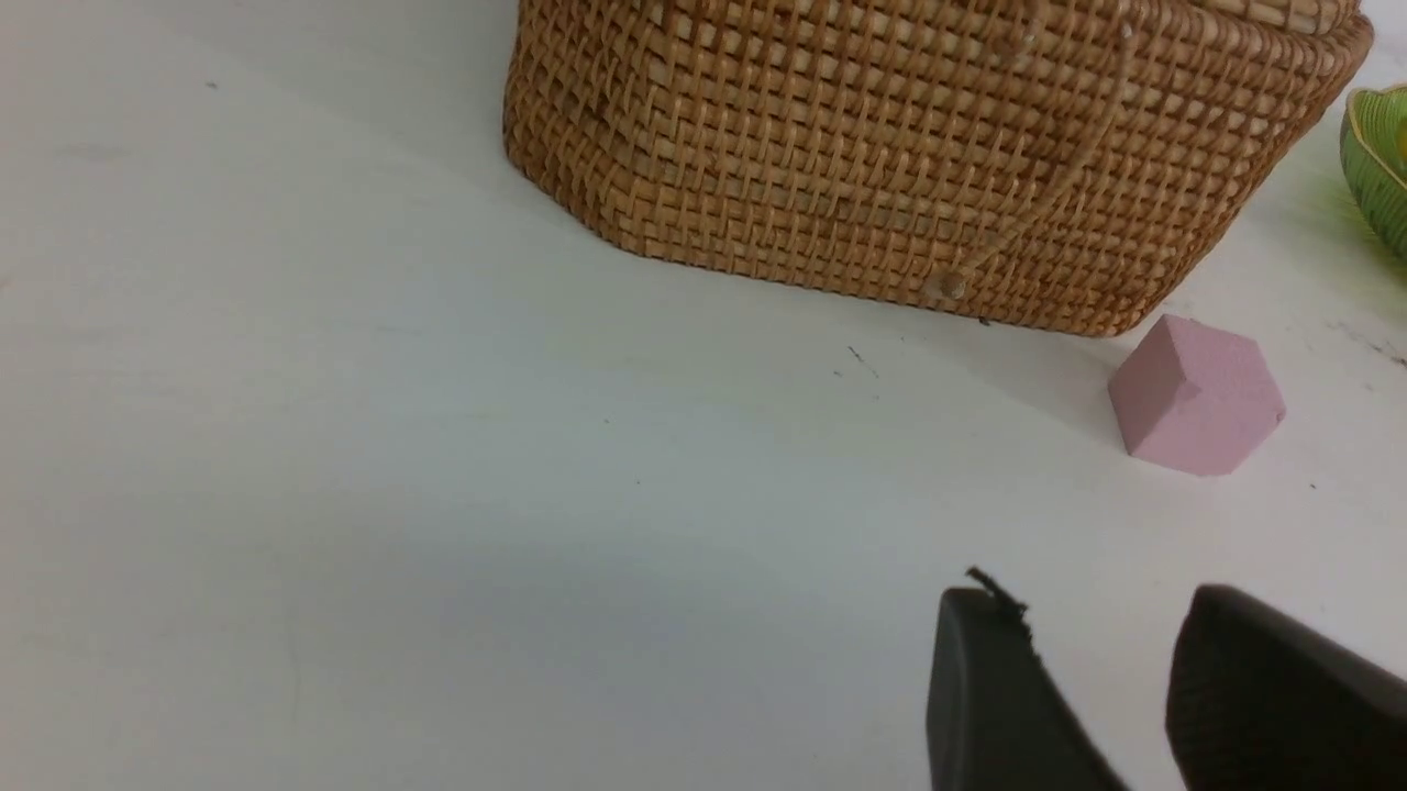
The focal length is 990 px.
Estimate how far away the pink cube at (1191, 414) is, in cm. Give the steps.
True size: about 4.9 cm
Edges: (1174, 469), (1219, 328)
Size in the image = sqrt((1219 - 1174)^2 + (469 - 328)^2) = 148 px
Distance from the camera = focal length * true size / size in the image = 990 * 4.9 / 148 = 32.8 cm
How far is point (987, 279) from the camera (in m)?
0.342
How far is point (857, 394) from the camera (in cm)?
31.1
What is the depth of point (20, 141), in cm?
28.1
